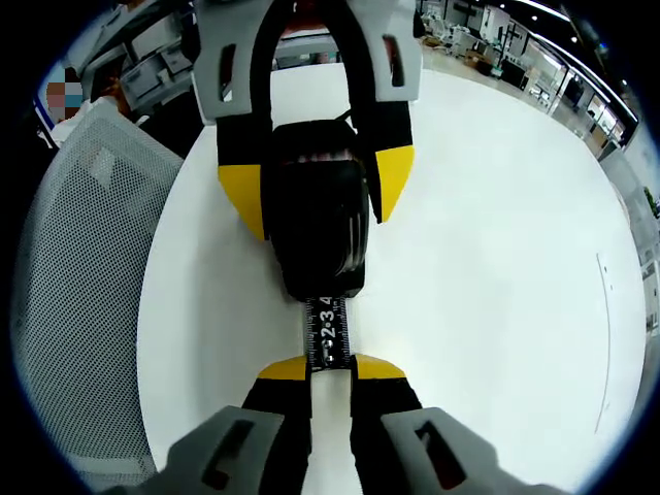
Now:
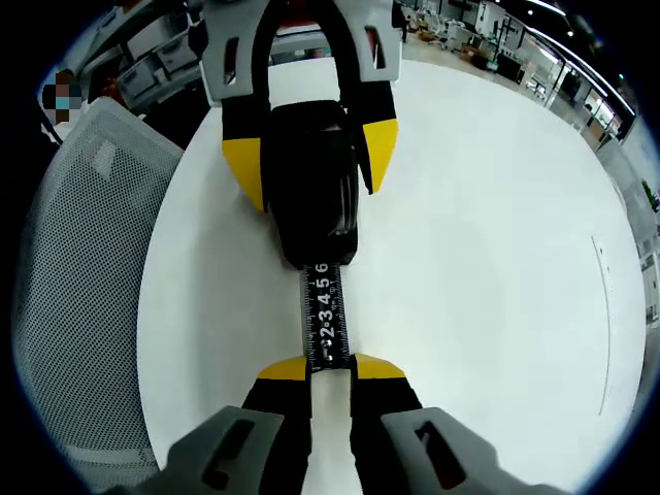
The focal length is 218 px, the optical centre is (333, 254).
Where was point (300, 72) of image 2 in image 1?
[307, 81]
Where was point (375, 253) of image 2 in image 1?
[380, 278]
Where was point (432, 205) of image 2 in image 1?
[439, 227]
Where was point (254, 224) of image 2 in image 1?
[255, 247]
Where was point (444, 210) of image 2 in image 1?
[452, 232]
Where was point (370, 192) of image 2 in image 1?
[379, 221]
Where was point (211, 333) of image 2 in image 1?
[213, 355]
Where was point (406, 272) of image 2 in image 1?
[411, 298]
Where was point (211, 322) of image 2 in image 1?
[213, 343]
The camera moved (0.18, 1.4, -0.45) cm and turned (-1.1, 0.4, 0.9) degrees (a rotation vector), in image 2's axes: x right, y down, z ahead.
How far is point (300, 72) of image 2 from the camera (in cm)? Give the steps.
In image 1: (307, 81)
Lens distortion: too large to triangulate
Estimated depth ≈ 28.0 cm
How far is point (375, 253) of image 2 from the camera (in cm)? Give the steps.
In image 1: (380, 278)
Lens distortion: small
With the camera's turn undone = (380, 278) rotated by (1.1, -0.4, -0.9) degrees = (379, 273)
Parallax in y = 273 - 253 = 20 px
Pixels from centre = 273 - 254 = 19 px
Depth = (focal length · move down - pixels from centre · move ahead) / parallax = (218 · 1.4 - 19 · (-0.45)) / 20 = (305.2 - (-8.55)) / 20 = 313.75 / 20 = 15.7 cm
